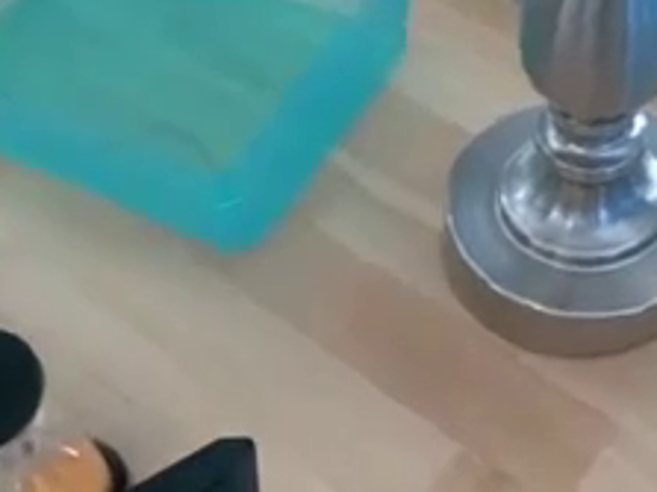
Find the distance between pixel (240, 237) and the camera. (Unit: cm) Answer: about 46.8 centimeters
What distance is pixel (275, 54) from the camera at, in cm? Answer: about 55.5 centimeters
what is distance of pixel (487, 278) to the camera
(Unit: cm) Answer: about 41.2 centimeters
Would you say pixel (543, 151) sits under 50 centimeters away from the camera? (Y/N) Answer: Y
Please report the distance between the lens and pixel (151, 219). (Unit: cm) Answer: about 49.8 centimeters
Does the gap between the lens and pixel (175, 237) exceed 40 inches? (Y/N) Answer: N
